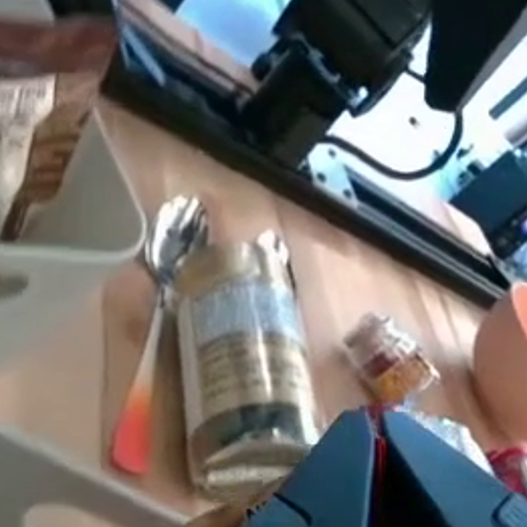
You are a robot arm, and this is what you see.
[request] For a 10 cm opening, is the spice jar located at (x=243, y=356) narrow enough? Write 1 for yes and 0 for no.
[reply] 1
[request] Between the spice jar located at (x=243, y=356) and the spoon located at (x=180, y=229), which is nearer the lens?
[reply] The spice jar is nearer the lens.
